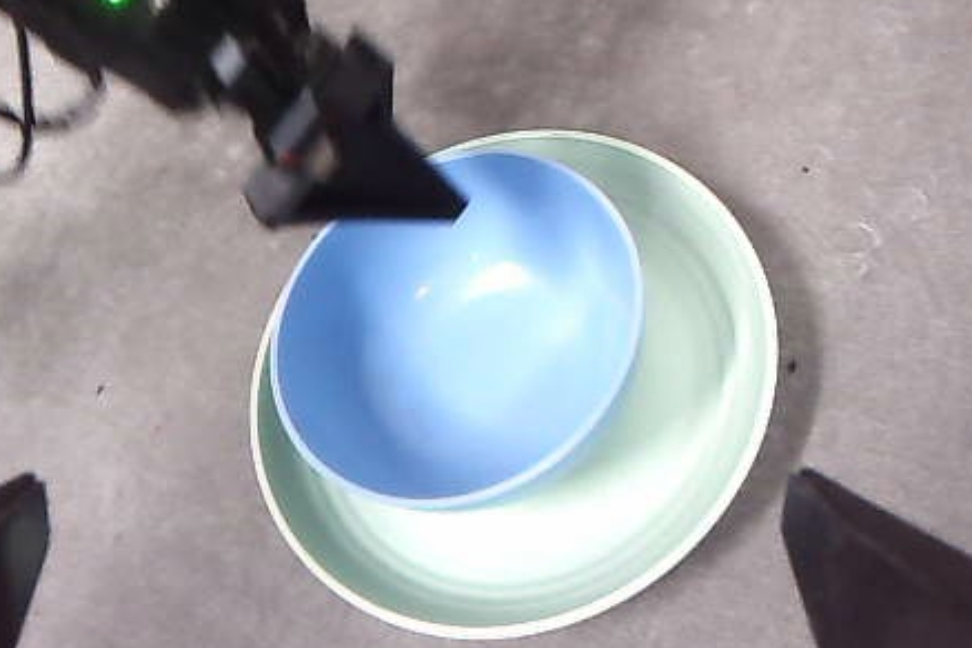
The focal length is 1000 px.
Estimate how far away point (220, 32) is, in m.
0.289
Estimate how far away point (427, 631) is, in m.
0.325
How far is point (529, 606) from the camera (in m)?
0.328
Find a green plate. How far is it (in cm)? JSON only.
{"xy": [547, 555], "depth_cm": 34.5}
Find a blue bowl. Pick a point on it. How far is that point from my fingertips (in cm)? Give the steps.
Where the fingertips would meet: at (423, 503), depth ~ 12.3 cm
Blue bowl: at (453, 353), depth ~ 39.8 cm
Forward = object depth - fingertip depth = 39.8 - 12.3 = 27.5 cm
Right of the fingertips ~ 1.4 cm
Down from the fingertips ~ 0.7 cm
Total distance = sqrt(forward**2 + right**2 + down**2) = sqrt(27.5**2 + 1.4**2 + 0.7**2) = 27.5 cm
